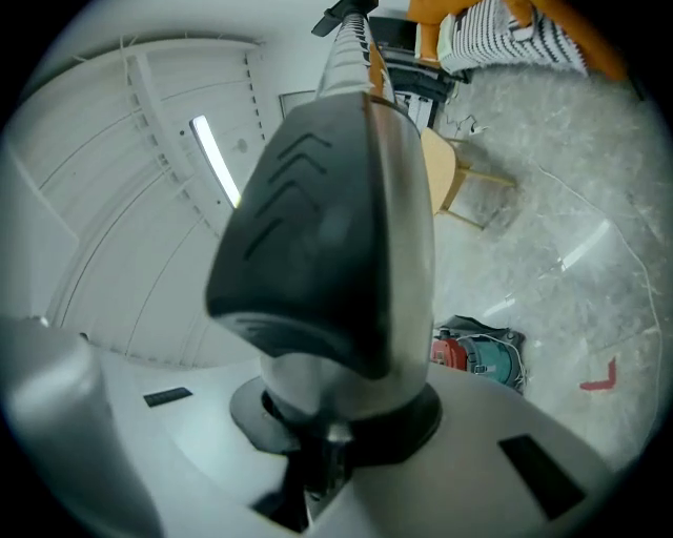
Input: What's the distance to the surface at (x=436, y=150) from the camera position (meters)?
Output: 0.861
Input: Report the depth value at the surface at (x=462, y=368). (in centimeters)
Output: 51.3
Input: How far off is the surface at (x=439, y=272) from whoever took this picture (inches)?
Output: 62.6
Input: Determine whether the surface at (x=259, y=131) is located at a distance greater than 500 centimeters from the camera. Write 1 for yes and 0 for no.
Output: 0
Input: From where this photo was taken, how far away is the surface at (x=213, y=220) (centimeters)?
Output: 174.3
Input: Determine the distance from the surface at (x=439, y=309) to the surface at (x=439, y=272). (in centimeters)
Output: 40.6
